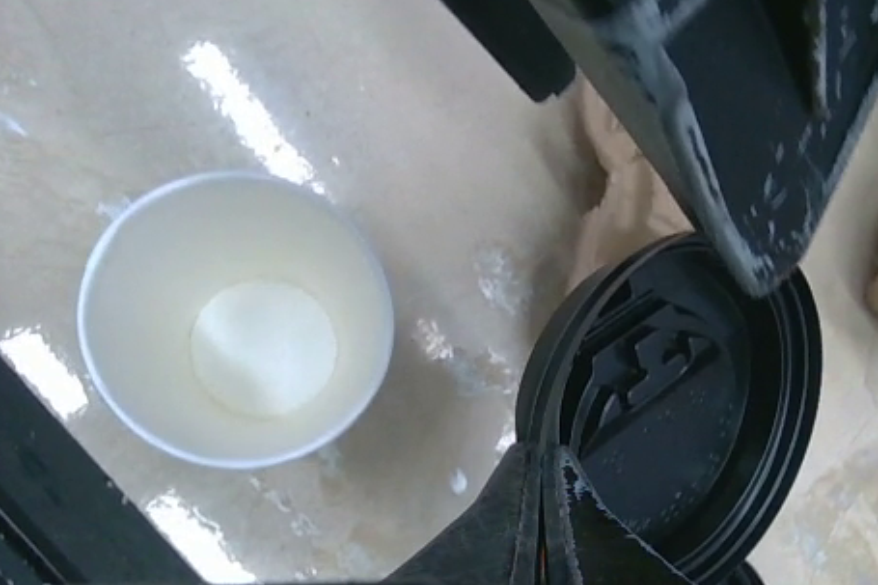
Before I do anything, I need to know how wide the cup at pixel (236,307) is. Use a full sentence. The span of the cup at pixel (236,307) from edge to edge is 8.7 cm.
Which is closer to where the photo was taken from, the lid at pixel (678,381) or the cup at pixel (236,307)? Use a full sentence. Of the two, the lid at pixel (678,381) and the cup at pixel (236,307), the one nearest the camera is the lid.
